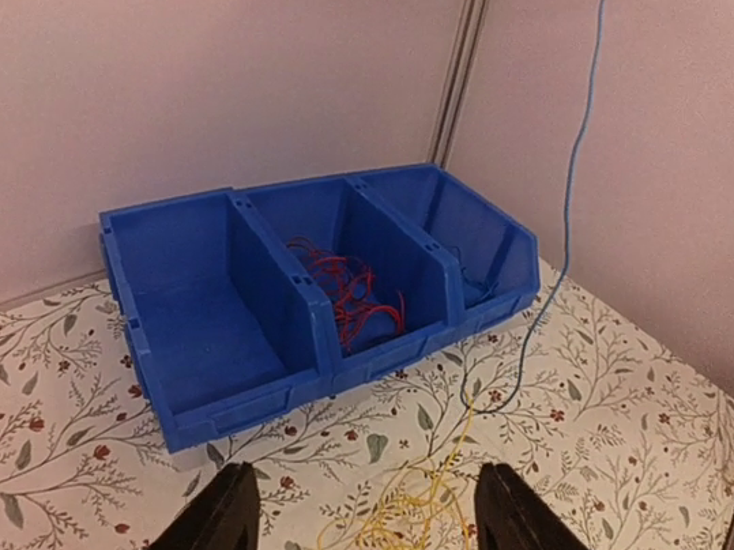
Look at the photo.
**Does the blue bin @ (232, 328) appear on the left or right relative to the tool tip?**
left

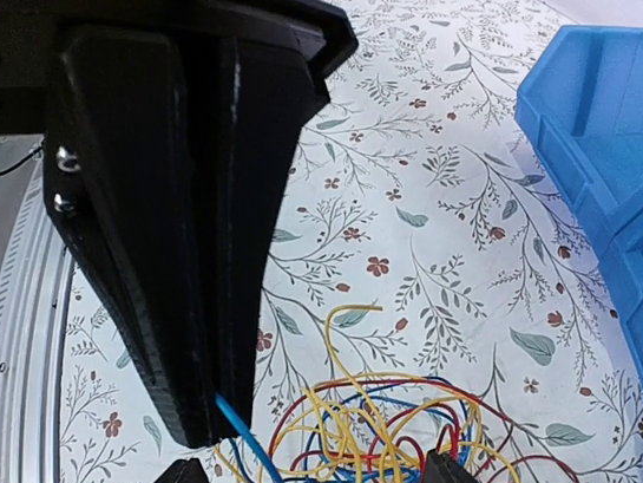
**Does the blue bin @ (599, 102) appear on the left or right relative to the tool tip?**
right

